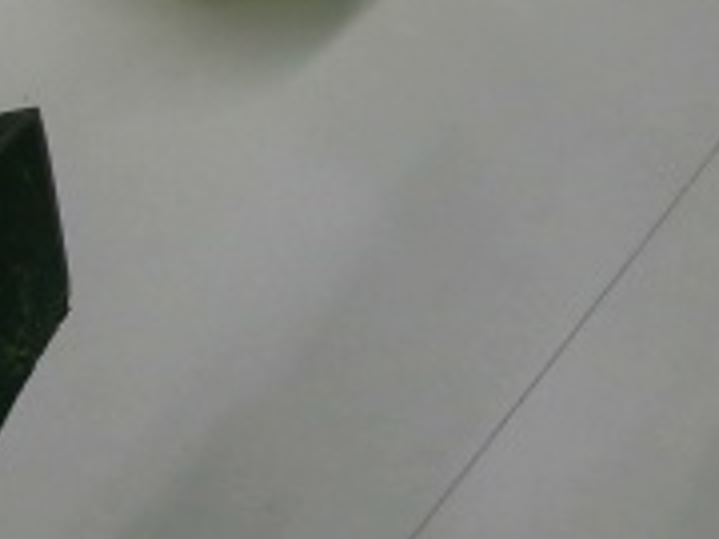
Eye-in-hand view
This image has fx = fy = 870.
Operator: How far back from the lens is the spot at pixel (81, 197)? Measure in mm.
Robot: Depth: 174 mm.
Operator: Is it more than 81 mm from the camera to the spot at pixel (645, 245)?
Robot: yes
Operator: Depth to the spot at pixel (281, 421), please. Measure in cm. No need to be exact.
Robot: It's roughly 16 cm from the lens.
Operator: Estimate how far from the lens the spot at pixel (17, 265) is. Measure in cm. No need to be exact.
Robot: That's 9 cm.
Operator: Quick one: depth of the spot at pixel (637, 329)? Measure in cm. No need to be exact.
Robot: Somewhere near 18 cm.
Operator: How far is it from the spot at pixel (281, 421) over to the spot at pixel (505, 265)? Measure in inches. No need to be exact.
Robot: Around 2 in, point to point.
